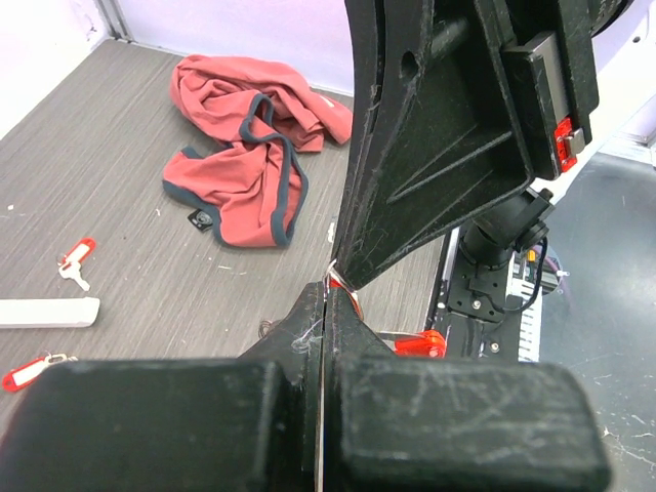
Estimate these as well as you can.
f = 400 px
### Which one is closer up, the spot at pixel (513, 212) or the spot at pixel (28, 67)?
spot at pixel (513, 212)

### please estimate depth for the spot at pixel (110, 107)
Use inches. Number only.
26.4

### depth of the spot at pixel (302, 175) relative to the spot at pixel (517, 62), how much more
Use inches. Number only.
18.6

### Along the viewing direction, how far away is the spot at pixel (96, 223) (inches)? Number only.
21.8

